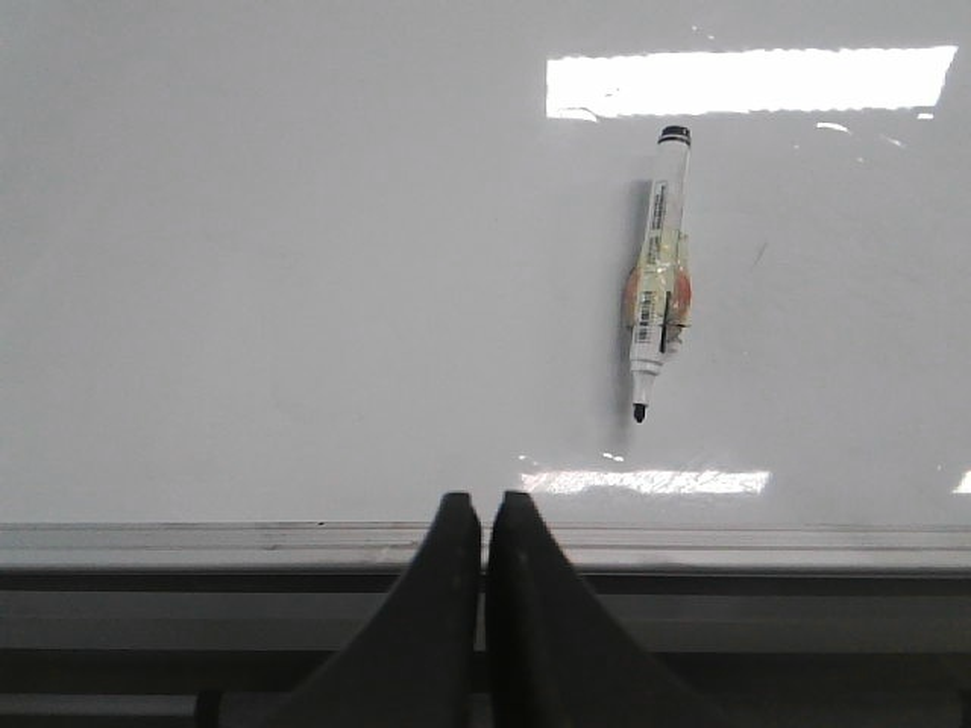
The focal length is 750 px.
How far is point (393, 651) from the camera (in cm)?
7.2
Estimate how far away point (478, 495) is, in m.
0.330
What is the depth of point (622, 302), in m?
0.354
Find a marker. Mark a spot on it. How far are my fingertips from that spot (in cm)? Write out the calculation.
Where the fingertips would meet: pixel (483, 546), depth ≈ 11.6 cm
Marker: pixel (662, 291), depth ≈ 33.4 cm
Forward = object depth - fingertip depth = 33.4 - 11.6 = 21.8 cm
Right of the fingertips ≈ 7.9 cm
Down from the fingertips ≈ -5.2 cm
Total distance = √(forward² + right² + down²) = √(21.8² + 7.9² + (-5.2)²) = 23.8 cm
